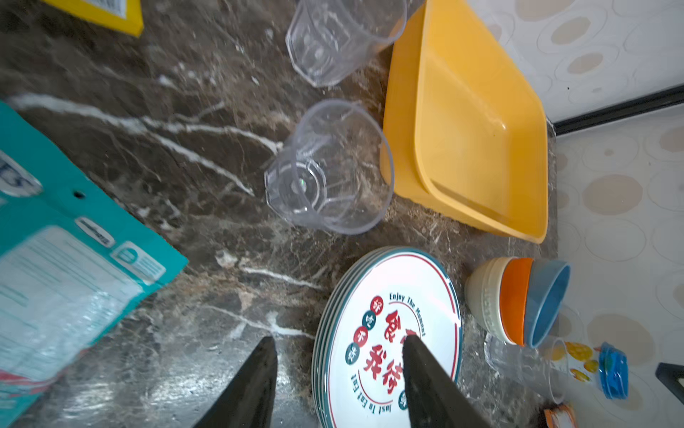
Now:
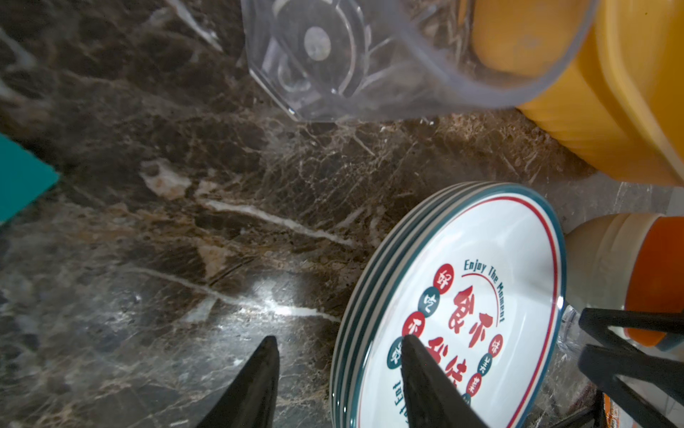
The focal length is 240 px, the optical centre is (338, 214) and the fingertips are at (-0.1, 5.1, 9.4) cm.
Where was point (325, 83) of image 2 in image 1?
[302, 206]
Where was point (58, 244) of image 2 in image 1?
[176, 294]
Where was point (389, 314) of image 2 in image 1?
[341, 326]
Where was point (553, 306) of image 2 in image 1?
[455, 322]
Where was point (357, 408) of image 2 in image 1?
[327, 392]
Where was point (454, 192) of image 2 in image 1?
[374, 253]
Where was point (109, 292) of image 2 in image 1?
[194, 320]
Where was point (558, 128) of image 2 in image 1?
[440, 210]
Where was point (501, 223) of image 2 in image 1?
[407, 270]
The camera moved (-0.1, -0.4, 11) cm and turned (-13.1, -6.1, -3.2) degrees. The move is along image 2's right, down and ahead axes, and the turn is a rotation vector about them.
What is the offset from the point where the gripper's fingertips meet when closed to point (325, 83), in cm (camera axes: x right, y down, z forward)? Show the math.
Same point in image 1: (302, 206)
Lens distortion: small, but non-square pixels can throw off triangulation
Depth ≈ 12.0 cm
Right of the camera ≈ -0.7 cm
Down from the camera ≈ -6.1 cm
Offset = (right, down, depth) − fingertips = (-0.7, -6.1, 12.0) − (-0.1, 5.1, 9.4) = (-0.6, -11.2, 2.6) cm
Between the fingers? no
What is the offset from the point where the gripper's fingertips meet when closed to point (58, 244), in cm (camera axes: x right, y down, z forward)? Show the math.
Same point in image 1: (176, 294)
Lens distortion: small
Without the rotation = (176, 294) rotated by (13.1, 6.1, 3.2) degrees = (214, 226)
Shift in x = 214 − 58 = 156 px
Pixels from centre = 214 − 338 = -124 px
Depth = (focal length × move right − pixels from centre × move ahead) / shift = (240 × (-0.1) − (-124) × 11) / 156 = (-24 − (-1364)) / 156 = 1340 / 156 = 8.6 cm
Right of the camera = (x − centre x) × depth / focal length = (58 − 338) × 8.6 / 240 = -10.0 cm
Down from the camera = (y − centre y) × depth / focal length = (244 − 214) × 8.6 / 240 = 1.1 cm
Offset = (right, down, depth) − fingertips = (-10.0, 1.1, 8.6) − (-0.1, 5.1, 9.4) = (-9.9, -4.0, -0.8) cm
Between the fingers? no
